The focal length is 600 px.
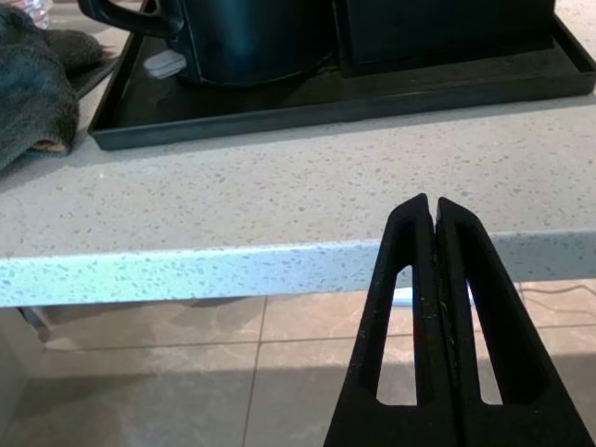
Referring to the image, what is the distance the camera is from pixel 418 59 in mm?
471

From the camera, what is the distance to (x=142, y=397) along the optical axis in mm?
1390

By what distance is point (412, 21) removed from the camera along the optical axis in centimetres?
45.3

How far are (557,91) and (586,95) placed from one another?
0.075 feet

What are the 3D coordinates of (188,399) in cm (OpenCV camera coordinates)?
(-23.8, 39.2, 136.8)

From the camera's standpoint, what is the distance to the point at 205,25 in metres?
0.456

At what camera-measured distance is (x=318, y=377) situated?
134.2cm

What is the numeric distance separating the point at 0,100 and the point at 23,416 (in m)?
1.146

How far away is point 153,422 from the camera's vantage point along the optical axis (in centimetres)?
133.8

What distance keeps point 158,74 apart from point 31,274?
0.197 meters

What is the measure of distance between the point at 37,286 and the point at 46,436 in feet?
3.715

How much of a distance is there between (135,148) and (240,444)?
3.144 feet

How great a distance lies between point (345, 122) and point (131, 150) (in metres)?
0.152

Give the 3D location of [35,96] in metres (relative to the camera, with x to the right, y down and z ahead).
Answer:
(-0.182, -0.089, 0.457)

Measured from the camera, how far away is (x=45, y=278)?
0.377 meters

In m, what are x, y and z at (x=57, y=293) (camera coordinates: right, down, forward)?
(-0.143, 0.043, 0.384)

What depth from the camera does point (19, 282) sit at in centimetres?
38.1

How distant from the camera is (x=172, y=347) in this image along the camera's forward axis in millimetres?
1486
